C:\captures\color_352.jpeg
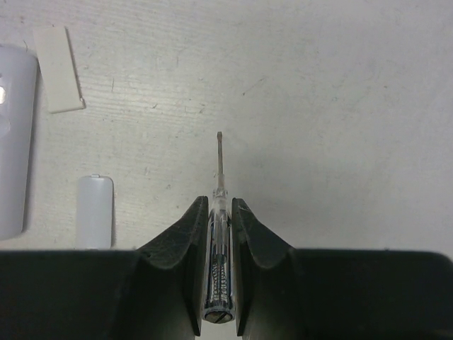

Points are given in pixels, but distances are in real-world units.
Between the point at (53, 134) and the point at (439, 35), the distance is 12.7 in.
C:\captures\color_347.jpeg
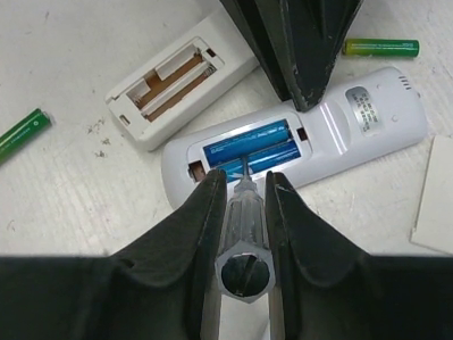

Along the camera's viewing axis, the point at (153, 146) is 9.6 in out.
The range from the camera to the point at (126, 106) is 9.2 in.
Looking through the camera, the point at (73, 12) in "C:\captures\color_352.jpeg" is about 8.2 in away.
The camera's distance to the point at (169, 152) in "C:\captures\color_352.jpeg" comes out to 8.7 in.
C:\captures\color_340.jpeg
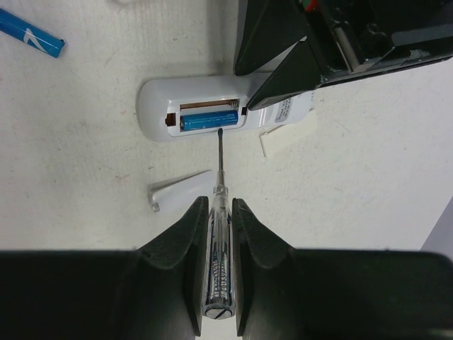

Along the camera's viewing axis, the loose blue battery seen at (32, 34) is 5.8 in out.
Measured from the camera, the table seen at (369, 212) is 16.4 in away.
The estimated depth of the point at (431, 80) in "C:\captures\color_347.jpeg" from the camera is 9.8 in.
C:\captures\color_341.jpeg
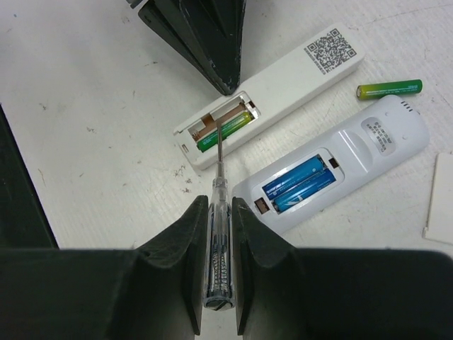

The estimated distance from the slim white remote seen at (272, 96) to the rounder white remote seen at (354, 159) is 2.8 in.
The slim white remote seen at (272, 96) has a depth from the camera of 7.8 in.
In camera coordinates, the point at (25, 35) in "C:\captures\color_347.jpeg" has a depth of 10.5 in.
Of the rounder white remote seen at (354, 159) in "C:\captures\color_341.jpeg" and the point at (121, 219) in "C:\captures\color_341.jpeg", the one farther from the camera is the point at (121, 219) in "C:\captures\color_341.jpeg".
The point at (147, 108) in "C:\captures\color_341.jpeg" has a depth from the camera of 9.2 in.
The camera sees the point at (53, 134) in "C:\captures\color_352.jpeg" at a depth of 8.4 in.
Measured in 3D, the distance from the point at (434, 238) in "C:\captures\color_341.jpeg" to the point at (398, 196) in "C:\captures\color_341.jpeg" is 1.4 in.
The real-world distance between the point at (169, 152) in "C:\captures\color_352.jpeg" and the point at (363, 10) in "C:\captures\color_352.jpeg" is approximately 7.6 in.
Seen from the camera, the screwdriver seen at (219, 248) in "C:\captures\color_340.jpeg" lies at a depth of 4.4 in.
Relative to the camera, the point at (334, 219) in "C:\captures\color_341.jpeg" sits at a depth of 7.9 in.
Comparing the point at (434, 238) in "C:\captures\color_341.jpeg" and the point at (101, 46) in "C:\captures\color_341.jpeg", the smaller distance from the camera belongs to the point at (434, 238) in "C:\captures\color_341.jpeg".
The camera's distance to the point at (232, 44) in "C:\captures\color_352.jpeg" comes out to 8.6 in.
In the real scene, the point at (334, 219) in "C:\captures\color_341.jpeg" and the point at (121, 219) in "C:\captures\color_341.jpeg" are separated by 6.4 in, point to point.
